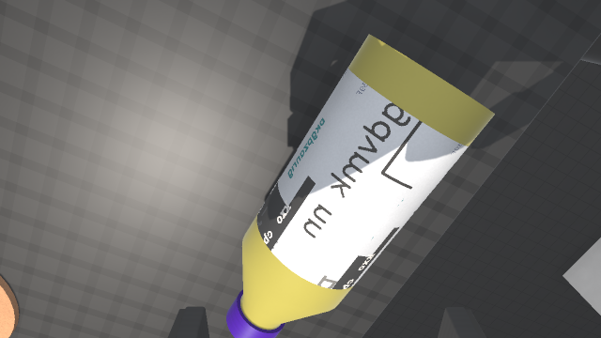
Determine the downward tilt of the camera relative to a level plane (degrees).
65 degrees.

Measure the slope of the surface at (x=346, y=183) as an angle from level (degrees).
26 degrees.

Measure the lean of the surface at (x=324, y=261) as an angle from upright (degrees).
86 degrees.

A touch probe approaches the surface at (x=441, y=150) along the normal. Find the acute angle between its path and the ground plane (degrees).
70 degrees.

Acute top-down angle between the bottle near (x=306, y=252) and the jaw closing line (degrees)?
60 degrees.

